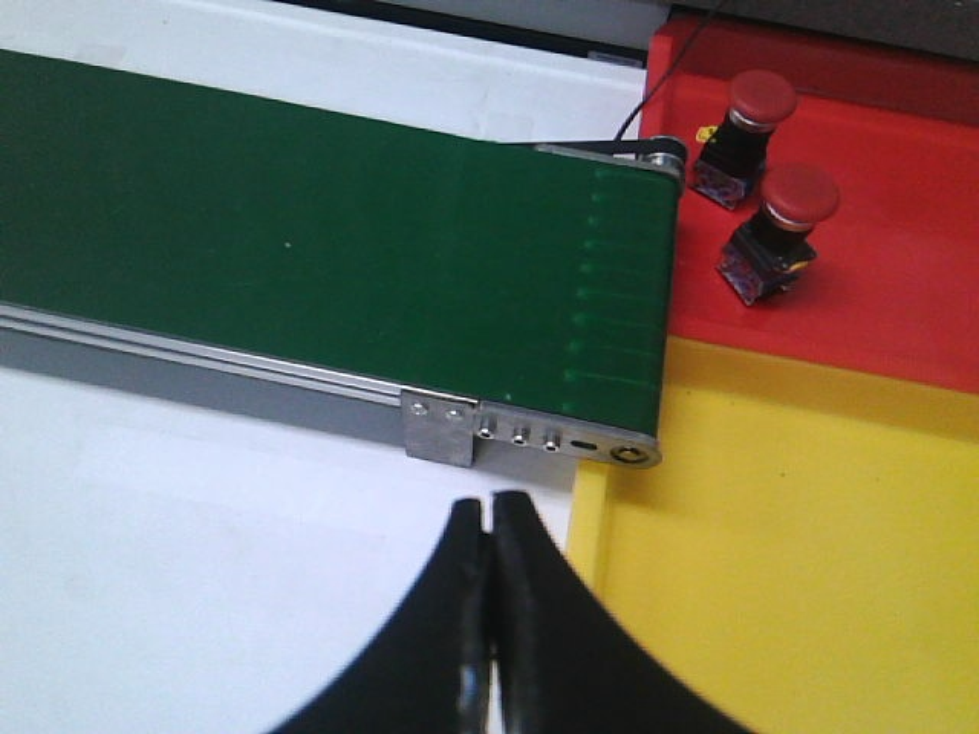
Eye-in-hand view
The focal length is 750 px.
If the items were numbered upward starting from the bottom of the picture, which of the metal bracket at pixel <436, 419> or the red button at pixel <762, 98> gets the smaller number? the metal bracket
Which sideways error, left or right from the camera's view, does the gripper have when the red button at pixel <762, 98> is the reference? left
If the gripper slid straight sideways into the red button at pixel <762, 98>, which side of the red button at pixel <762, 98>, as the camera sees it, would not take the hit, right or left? right
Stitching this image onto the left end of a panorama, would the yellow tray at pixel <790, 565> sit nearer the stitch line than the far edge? yes
